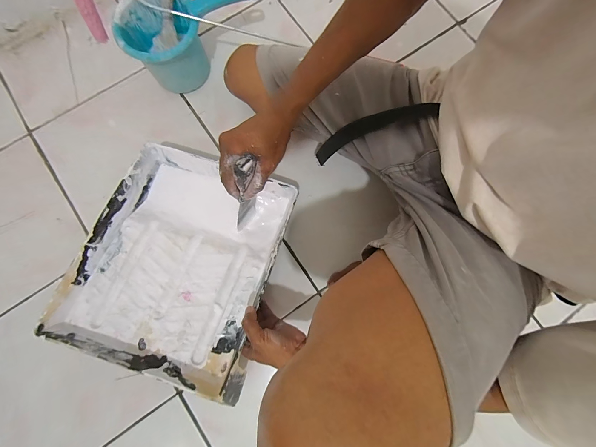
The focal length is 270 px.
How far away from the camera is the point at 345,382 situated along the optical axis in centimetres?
13.5

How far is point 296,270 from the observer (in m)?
0.510

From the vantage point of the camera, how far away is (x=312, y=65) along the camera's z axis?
0.319 metres

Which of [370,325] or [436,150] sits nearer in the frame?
[370,325]

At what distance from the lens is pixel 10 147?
22.20 inches

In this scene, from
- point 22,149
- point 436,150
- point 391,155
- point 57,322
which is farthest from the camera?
point 22,149

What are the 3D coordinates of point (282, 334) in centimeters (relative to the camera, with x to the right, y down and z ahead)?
(-2.1, 15.6, 37.5)

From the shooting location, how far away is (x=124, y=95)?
576mm

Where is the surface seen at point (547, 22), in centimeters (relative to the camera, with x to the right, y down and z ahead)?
(19.2, -15.5, 20.5)

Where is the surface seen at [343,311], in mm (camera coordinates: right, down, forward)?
(30, 58, 176)

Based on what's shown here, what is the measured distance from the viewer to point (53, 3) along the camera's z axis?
1.995ft

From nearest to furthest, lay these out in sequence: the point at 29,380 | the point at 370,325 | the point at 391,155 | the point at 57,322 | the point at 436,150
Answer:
the point at 370,325, the point at 436,150, the point at 391,155, the point at 57,322, the point at 29,380

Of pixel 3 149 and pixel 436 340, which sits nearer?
pixel 436 340

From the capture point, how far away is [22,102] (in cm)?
58.9

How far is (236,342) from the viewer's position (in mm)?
411

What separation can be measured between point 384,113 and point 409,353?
298mm

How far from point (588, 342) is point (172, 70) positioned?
65.6cm

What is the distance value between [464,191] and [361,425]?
0.733 ft

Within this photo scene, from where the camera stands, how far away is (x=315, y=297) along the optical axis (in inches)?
20.05

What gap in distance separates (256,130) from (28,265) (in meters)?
0.559

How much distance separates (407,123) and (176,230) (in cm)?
41.4

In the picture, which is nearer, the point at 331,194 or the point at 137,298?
the point at 137,298

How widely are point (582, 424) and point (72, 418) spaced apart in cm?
70.5
